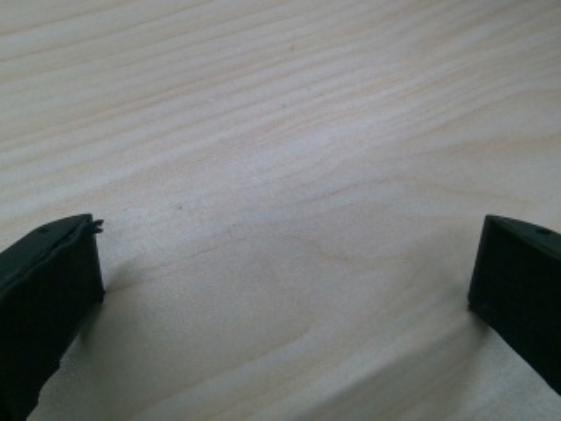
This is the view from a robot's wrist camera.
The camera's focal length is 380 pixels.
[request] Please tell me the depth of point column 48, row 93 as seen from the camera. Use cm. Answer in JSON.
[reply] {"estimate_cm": 12.2}
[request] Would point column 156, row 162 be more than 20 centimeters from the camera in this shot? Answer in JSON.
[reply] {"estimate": false}
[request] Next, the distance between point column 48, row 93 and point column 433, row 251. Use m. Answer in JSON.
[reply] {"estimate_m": 0.130}
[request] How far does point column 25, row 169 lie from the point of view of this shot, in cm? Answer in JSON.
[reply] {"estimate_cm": 10.9}
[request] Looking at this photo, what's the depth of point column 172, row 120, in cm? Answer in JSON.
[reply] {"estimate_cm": 12.0}
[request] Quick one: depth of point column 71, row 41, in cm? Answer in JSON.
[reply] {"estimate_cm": 13.3}
